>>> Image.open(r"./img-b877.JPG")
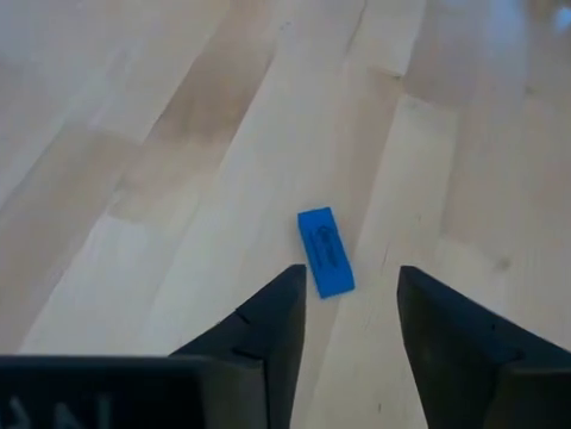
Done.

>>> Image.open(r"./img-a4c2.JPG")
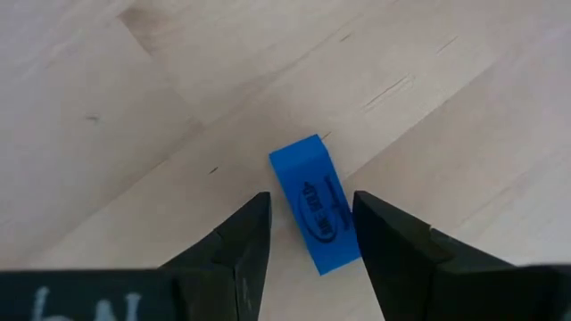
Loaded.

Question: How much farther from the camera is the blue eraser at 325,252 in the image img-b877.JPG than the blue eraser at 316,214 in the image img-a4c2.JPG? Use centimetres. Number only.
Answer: 11.3

